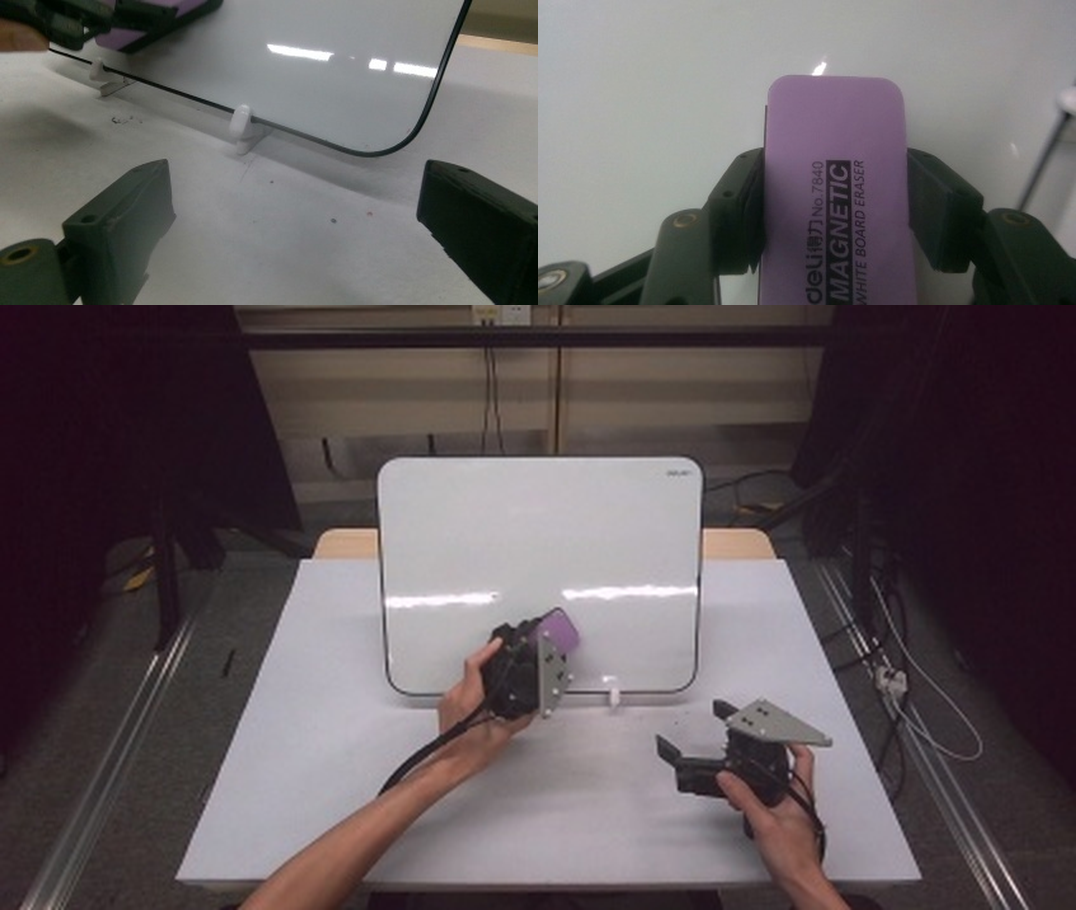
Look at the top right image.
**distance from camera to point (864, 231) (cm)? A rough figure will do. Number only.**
8

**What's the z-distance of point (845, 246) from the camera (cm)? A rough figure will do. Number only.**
8

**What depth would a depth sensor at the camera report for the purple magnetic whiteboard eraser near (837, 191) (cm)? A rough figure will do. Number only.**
9

